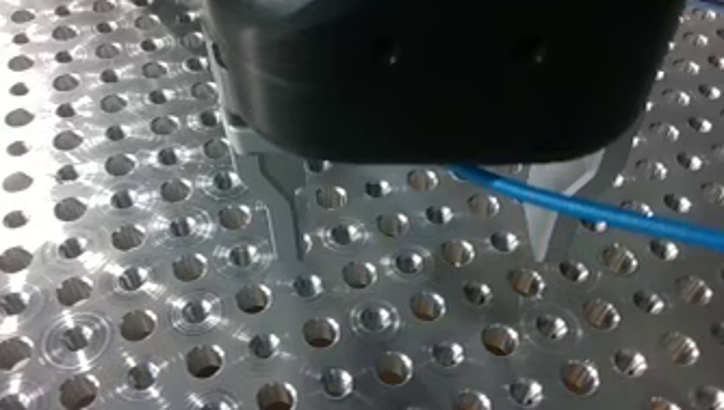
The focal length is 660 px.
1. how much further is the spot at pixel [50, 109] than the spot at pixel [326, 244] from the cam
Roughly 3.1 cm
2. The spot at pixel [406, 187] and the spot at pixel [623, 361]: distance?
Roughly 7.6 cm
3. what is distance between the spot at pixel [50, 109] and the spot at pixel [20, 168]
Roughly 2.6 cm
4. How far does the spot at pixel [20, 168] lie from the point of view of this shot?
Roughly 19.7 cm
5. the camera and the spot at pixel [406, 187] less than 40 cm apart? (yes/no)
Yes
